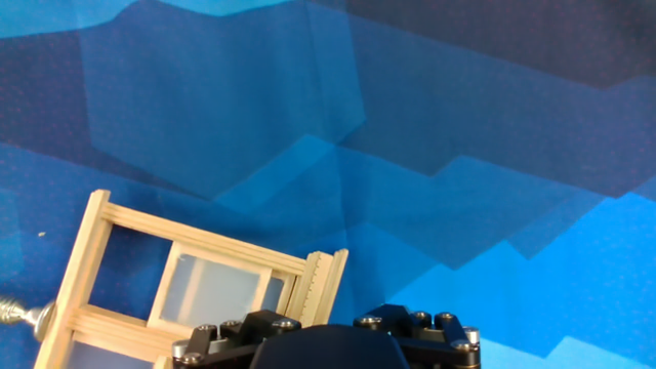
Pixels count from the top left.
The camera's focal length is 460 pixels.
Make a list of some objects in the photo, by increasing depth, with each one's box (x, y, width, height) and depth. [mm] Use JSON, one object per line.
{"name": "silver metal knob", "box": [0, 296, 54, 46], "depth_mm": 261}
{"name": "wooden frame", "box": [35, 190, 313, 179], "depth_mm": 264}

